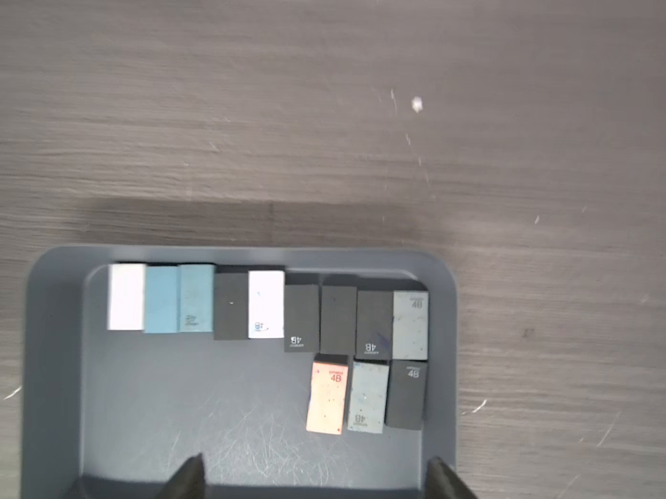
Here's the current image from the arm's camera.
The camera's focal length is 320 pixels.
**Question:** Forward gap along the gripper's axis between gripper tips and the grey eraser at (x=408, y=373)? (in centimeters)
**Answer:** Roughly 11.2 centimeters.

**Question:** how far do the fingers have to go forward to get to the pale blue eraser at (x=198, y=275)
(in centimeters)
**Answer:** That'd be 14.3 centimeters.

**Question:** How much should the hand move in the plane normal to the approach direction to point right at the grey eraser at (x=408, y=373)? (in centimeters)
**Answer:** Shift 5.8 centimeters to the right and 6.1 centimeters down.

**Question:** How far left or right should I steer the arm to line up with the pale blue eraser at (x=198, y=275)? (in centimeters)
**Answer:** Something like 8.9 centimeters to the left.

